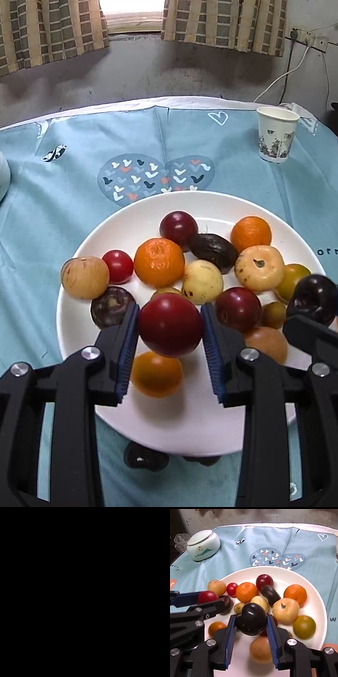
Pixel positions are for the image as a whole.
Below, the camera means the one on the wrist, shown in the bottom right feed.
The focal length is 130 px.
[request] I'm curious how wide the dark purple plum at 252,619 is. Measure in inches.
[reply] 1.0 in
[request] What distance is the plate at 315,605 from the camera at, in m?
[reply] 0.210 m
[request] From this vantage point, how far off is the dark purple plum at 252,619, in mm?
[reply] 107 mm
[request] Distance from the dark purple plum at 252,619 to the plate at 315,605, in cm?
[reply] 15.6 cm
